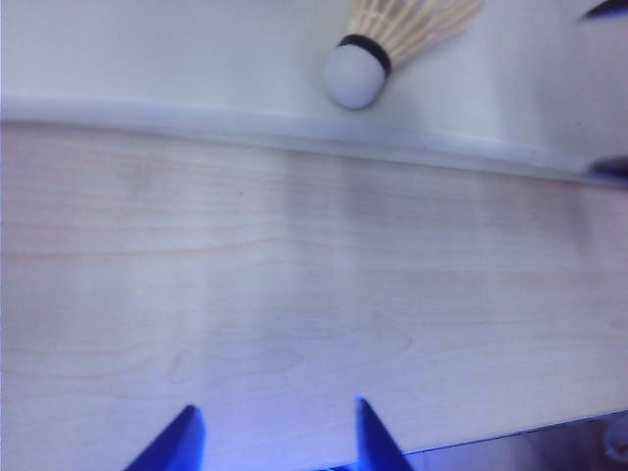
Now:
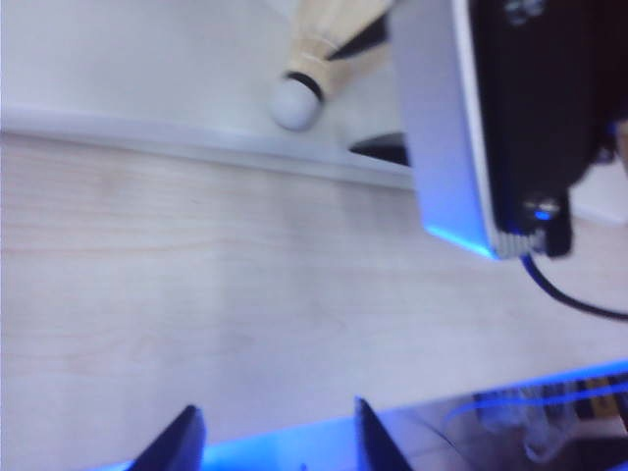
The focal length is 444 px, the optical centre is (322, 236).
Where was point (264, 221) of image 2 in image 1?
[319, 215]
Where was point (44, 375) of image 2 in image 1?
[67, 396]
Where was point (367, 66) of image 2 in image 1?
[450, 22]
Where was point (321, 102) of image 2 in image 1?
[387, 73]
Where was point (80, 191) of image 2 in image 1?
[113, 186]
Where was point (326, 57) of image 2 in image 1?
[392, 12]
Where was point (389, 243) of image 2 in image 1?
[469, 240]
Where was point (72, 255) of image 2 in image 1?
[101, 259]
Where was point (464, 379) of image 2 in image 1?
[559, 406]
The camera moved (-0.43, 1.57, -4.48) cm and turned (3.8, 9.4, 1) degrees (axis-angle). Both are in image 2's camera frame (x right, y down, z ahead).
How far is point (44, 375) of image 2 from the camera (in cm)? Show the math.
In image 1: (67, 396)
Lens distortion: small
With the camera's turn undone = (67, 396) rotated by (-3.8, -9.4, -1) degrees = (-47, 458)
Disparity in x = -47 - 44 = -91 px
Pixels from centre = -47 - 322 = -369 px
Depth = (focal length * move right - pixels from centre * move ahead) / disparity = (444 * (-0.43) - (-369) * (-4.48)) / (-91) = (-190.92 - 1653.12) / (-91) = -1844.04 / (-91) = 20.3 cm
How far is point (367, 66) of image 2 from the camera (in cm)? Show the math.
In image 1: (450, 22)
Lens distortion: small
With the camera's turn undone = (450, 22) rotated by (-3.8, -9.4, -1) degrees = (368, 62)
Disparity in y = 62 - 66 = -4 px, too small to triangulate
Depth by eye: about 27.1 cm
